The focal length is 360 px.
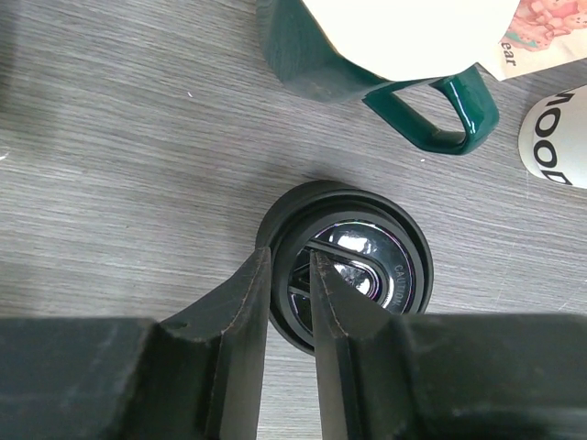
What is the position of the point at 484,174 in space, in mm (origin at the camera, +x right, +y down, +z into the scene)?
(136, -32, 256)

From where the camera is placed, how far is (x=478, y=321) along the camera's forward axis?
34 mm

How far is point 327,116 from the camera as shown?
224mm

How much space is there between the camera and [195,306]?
0.291 ft

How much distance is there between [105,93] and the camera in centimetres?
19.4

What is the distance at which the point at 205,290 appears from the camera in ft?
0.74

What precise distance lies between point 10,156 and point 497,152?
30.4 centimetres

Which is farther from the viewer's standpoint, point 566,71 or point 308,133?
point 566,71

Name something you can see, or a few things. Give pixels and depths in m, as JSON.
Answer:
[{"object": "green mug", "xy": [303, 55], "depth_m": 0.133}]

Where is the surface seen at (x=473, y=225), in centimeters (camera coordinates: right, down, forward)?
(13.1, 0.5, 26.2)

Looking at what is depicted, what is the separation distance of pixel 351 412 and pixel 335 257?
0.307ft

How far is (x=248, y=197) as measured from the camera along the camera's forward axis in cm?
22.1

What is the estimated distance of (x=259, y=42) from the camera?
0.678 ft

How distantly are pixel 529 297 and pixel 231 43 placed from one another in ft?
0.95

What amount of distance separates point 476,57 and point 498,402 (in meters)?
0.12

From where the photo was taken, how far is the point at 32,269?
0.20 metres

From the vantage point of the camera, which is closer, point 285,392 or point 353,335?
point 353,335

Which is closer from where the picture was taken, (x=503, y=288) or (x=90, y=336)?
(x=90, y=336)
